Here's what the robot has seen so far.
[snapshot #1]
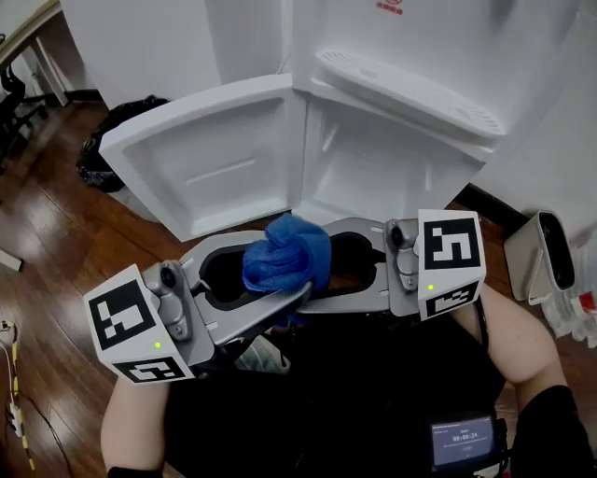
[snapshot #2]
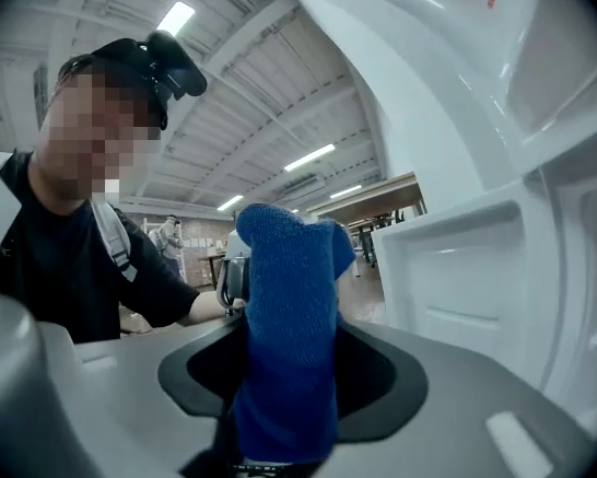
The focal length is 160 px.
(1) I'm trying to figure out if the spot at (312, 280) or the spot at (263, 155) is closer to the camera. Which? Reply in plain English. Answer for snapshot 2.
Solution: The nearer to the camera, of the spot at (312, 280) and the spot at (263, 155), is the spot at (312, 280).
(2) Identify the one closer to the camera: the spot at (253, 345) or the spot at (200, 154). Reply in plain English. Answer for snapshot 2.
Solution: Of the two, the spot at (253, 345) and the spot at (200, 154), the one nearest the camera is the spot at (253, 345).
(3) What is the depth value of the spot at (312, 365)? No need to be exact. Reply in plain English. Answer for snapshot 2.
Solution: The depth of the spot at (312, 365) is 69 mm.
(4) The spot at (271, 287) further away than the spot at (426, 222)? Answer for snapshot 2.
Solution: No.
